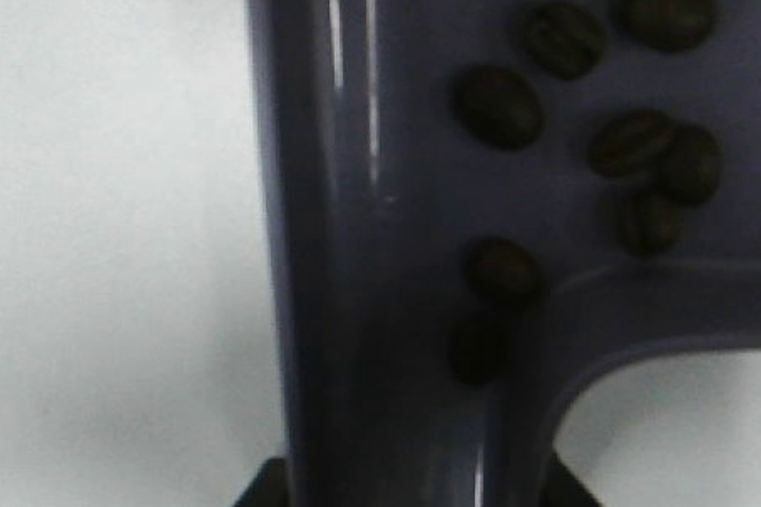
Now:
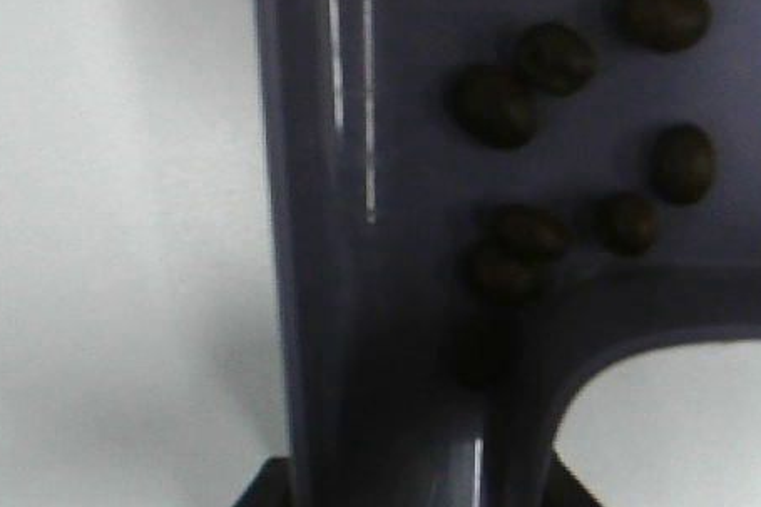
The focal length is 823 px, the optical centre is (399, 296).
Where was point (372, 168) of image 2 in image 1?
moved
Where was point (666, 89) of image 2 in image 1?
moved
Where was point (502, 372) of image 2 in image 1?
moved
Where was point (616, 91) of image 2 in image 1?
moved
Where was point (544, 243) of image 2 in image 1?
moved
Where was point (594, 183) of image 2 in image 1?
moved
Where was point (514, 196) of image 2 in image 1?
moved
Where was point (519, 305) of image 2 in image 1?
moved
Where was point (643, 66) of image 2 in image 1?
moved
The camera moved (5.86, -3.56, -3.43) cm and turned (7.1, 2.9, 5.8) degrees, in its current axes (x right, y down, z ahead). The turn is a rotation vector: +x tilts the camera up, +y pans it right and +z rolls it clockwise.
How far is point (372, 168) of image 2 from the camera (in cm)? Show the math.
Match in image 1: it moved, so can't triangulate
Estimated depth ≈ 11.3 cm
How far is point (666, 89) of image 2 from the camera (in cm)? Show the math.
Match in image 1: it moved, so can't triangulate
Estimated depth ≈ 10.9 cm
